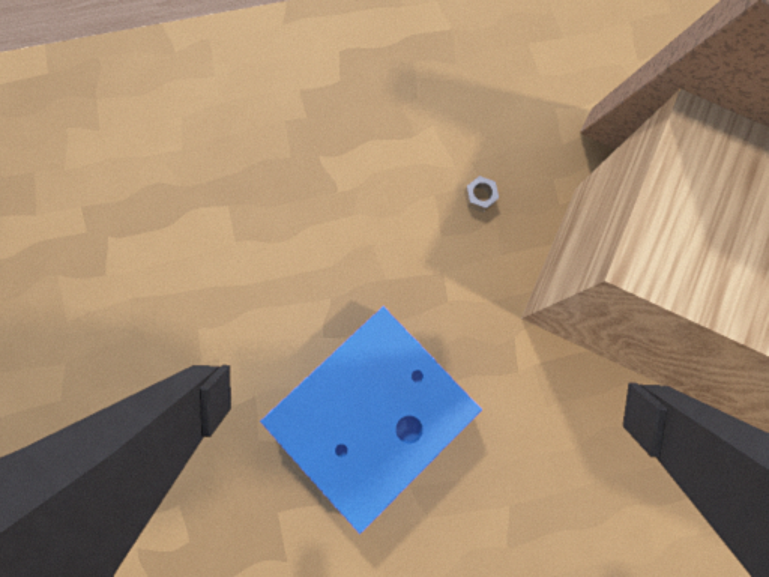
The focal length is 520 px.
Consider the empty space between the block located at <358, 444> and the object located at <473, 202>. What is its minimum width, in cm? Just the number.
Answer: 6.2
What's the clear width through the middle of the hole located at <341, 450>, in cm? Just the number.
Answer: 0.5
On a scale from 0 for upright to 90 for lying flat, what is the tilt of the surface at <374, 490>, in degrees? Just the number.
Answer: 90
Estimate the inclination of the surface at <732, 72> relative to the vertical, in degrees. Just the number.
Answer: 18
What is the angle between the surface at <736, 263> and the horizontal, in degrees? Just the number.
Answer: 0
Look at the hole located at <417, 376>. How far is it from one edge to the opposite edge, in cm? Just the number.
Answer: 0.5
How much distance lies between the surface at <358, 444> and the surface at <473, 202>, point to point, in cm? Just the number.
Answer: 11.2
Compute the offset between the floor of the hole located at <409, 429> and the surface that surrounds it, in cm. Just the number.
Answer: 0.9
